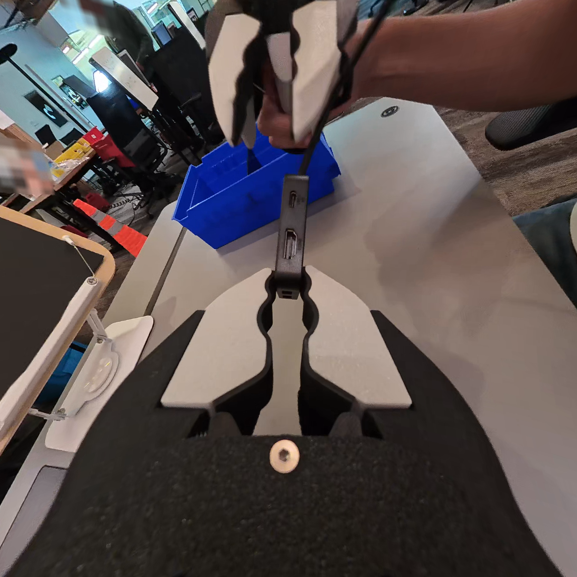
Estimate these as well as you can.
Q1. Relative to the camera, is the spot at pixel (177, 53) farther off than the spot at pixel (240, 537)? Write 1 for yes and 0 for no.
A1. 1

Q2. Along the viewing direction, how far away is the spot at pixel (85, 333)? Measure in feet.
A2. 6.7 ft

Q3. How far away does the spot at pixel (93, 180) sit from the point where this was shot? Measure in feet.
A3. 15.4 ft

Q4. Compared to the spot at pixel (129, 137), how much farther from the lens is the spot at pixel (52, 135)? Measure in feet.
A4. 4.3 ft

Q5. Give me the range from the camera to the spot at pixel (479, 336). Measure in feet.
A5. 0.7 ft

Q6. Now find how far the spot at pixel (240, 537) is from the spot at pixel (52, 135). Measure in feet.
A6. 18.1 ft

